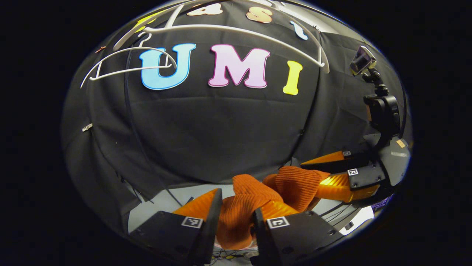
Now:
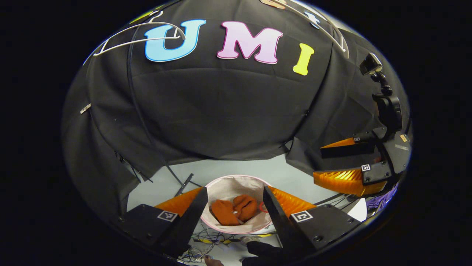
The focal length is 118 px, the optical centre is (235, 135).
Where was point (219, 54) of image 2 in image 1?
[210, 82]
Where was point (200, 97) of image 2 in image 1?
[196, 125]
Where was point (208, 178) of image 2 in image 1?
hidden
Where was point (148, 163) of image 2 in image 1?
[148, 185]
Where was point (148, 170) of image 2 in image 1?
[149, 192]
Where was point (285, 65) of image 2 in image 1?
[275, 87]
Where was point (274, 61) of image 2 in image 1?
[264, 85]
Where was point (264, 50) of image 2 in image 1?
[253, 74]
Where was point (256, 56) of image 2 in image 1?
[246, 81]
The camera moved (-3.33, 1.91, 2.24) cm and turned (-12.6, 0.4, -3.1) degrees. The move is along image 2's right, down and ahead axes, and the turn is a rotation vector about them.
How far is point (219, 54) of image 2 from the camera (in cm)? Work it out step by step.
Match in image 1: (210, 82)
Lens distortion: too large to triangulate
Depth by eye ≈ 44.5 cm
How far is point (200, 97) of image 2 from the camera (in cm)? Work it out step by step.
Match in image 1: (196, 125)
Lens distortion: too large to triangulate
Depth by eye ≈ 59.5 cm
